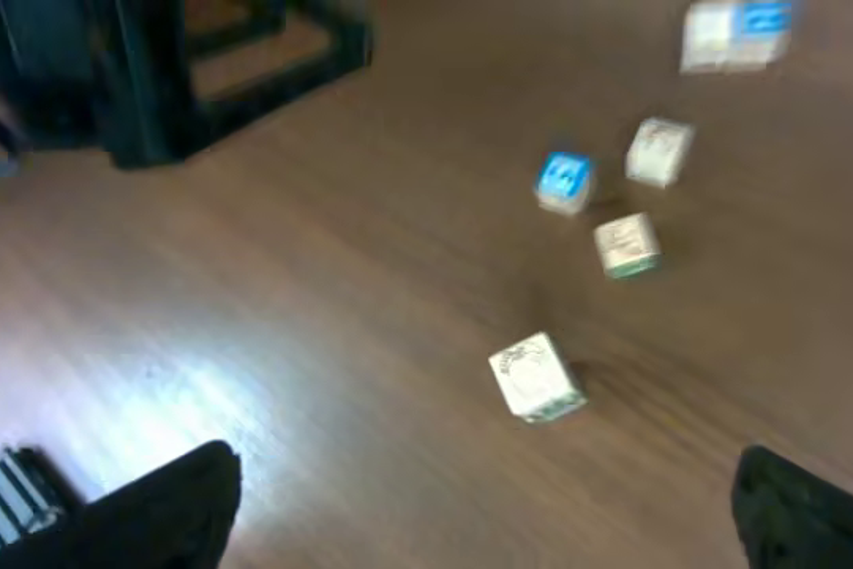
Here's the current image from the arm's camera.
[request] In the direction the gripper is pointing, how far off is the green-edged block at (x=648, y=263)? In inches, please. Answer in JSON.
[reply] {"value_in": 9.7}
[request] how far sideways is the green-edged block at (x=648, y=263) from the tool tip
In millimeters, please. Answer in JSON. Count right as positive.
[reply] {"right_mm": 109}
